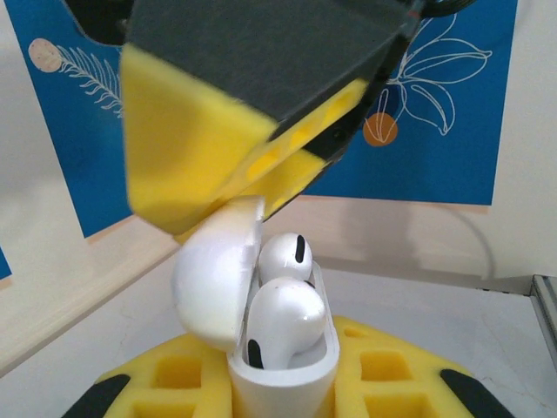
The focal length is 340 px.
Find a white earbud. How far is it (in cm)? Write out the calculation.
Position in the image: (287, 318)
Edges: (248, 318), (323, 331)
Size in pixels = √((323 - 248)² + (331 - 318)²) = 76 px
Real size ≈ 1.4 cm
Distance from the camera = focal length × real size / size in pixels = 340 × 1.4 / 76 = 6.3 cm
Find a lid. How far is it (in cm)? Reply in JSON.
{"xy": [218, 259], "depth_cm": 6.5}
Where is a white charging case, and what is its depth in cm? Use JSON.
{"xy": [215, 283], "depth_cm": 6.2}
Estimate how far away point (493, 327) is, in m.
0.487
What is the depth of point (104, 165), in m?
0.651
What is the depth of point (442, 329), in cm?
49.3
